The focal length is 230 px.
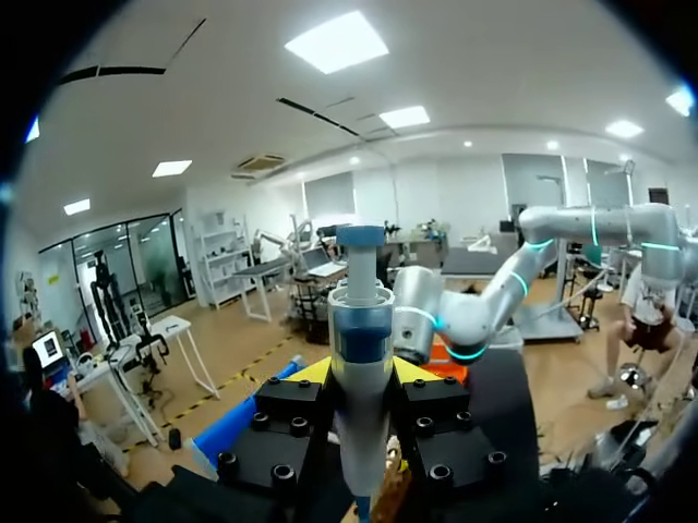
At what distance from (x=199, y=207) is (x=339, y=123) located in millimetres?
3302

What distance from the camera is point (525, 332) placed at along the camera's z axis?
1779 mm

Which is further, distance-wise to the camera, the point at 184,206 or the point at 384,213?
the point at 384,213

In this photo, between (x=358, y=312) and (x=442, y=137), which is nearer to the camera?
(x=358, y=312)

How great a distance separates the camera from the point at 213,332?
2.873 m

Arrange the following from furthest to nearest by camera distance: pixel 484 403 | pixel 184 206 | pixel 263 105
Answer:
pixel 184 206 > pixel 263 105 > pixel 484 403

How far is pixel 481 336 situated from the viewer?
1.185 ft

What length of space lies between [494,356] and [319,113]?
2884 mm

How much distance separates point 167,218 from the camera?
13.536ft

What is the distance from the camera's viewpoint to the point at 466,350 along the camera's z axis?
391 mm

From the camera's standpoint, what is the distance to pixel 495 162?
408.6 centimetres

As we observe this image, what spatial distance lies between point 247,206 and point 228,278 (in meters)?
1.789

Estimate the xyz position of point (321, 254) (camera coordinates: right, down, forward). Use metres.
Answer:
(-0.445, -0.209, 2.631)

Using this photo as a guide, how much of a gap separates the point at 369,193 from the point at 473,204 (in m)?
2.525

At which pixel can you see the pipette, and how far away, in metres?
(361, 361), 0.081 metres

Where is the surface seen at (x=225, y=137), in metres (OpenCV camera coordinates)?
(-1.724, -1.727, 2.221)

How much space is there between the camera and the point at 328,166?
4.694 m

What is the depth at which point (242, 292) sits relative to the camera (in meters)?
3.288
